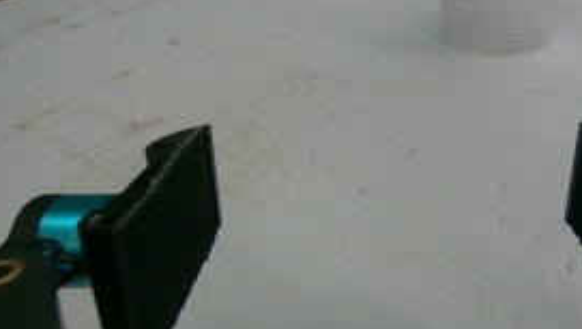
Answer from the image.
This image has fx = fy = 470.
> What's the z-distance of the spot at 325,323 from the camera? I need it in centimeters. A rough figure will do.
15cm
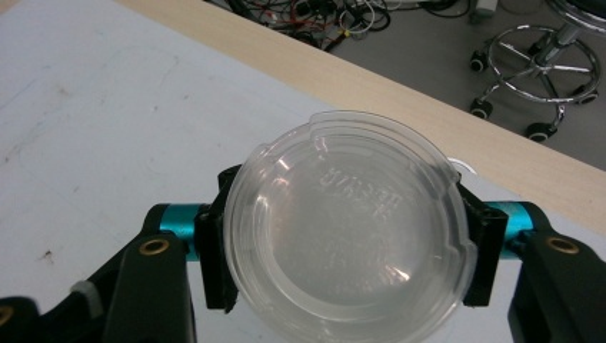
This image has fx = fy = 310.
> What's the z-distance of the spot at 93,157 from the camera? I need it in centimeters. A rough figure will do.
29cm
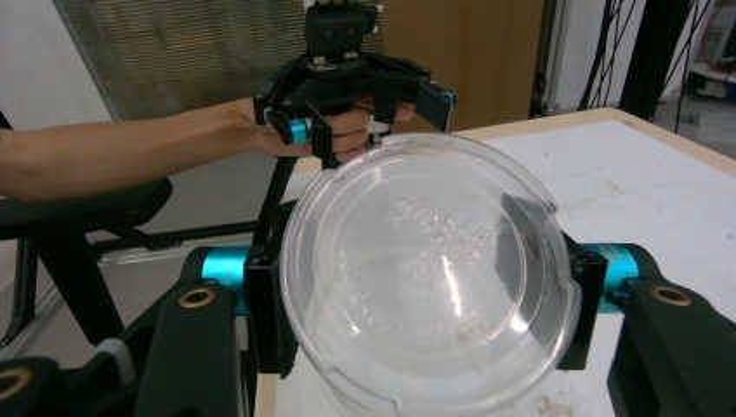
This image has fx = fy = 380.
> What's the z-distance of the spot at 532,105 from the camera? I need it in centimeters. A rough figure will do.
205cm
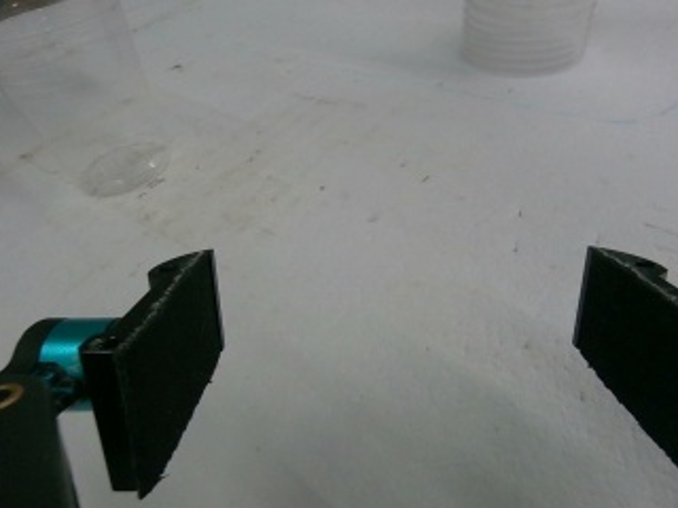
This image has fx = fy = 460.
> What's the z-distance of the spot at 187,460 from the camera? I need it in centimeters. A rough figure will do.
12cm
